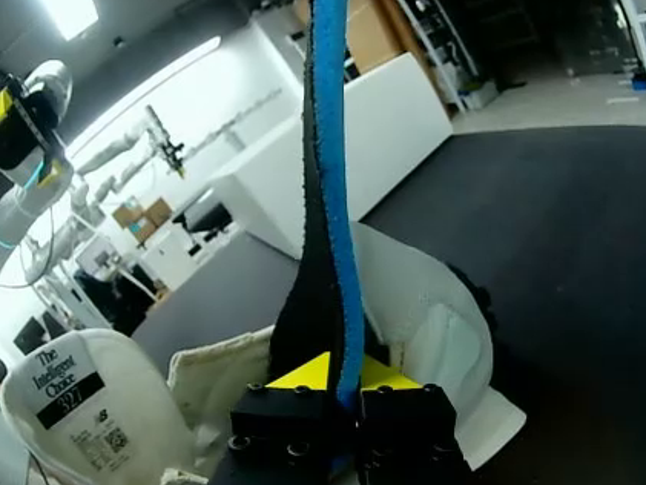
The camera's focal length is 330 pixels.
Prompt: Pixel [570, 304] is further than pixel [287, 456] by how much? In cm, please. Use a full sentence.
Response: From the camera, pixel [570, 304] is more distant than pixel [287, 456] by 7.9 centimetres.

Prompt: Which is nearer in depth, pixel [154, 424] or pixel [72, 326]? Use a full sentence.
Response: In this photo, of pixel [154, 424] and pixel [72, 326], the one closer to the camera is pixel [154, 424].

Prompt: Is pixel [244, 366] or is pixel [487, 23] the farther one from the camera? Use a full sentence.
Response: Between pixel [244, 366] and pixel [487, 23], the one lying at greater depth is pixel [487, 23].

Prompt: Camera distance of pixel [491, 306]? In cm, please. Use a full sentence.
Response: The estimated depth of pixel [491, 306] from the camera is 18.6 centimetres.

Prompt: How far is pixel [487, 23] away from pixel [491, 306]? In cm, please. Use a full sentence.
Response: The segment joining pixel [487, 23] and pixel [491, 306] has a length of 428.4 centimetres.

